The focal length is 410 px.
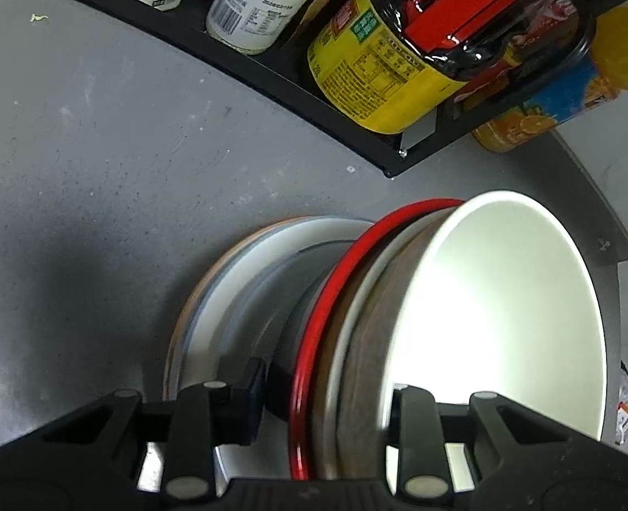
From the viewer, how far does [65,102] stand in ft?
0.65

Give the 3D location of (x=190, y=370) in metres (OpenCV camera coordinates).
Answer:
(-0.052, 0.048, 0.164)

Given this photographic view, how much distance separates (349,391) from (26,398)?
16.2cm

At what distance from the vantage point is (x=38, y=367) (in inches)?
6.43

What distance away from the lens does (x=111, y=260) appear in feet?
0.65

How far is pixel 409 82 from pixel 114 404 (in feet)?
0.76

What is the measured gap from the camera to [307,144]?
0.937 ft

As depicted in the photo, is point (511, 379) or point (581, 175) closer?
point (511, 379)

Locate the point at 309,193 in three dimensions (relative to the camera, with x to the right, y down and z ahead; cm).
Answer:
(-0.3, -4.2, 27.5)

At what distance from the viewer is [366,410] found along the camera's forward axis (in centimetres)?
9.7

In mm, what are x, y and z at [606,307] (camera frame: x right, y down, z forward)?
(484, 80, 549)

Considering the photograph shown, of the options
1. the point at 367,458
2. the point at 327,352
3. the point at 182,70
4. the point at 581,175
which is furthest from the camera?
the point at 581,175

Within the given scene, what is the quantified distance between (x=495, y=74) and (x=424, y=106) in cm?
16.1

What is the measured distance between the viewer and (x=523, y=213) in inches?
6.07

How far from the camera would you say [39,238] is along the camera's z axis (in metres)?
0.18

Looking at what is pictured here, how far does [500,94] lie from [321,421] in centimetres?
21.7

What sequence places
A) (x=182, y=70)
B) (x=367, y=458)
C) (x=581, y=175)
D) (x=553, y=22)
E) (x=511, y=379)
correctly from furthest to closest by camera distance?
(x=581, y=175) > (x=553, y=22) > (x=182, y=70) > (x=511, y=379) > (x=367, y=458)

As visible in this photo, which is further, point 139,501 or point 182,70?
point 182,70

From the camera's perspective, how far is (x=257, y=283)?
0.19 m

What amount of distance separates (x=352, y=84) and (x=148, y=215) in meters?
0.15

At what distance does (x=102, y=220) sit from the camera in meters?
0.20

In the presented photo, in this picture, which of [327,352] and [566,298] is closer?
[327,352]

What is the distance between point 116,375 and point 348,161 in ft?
0.71
